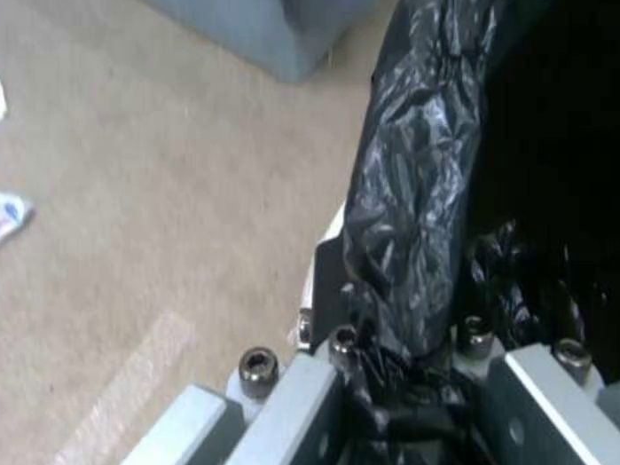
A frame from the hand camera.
Measured point to point, the surface at (152,314) and the surface at (126,248) are 9.1 centimeters apart.
In this image, the depth of the surface at (100,34) is roughly 79.7 centimeters.
The surface at (126,248) lies at roughly 57.9 centimeters from the camera.
The surface at (294,27) appears at a camera distance of 61.0 centimeters.
The 3D distance between the surface at (233,169) and the surface at (84,430) comes to 31.4 centimeters.
Of the surface at (164,365) and the surface at (233,169), the more remote from the camera is the surface at (233,169).
The camera is separated from the surface at (84,430) by 46.5 centimeters.
The surface at (100,34) and the surface at (294,27) sit about 40.7 centimeters from each other.
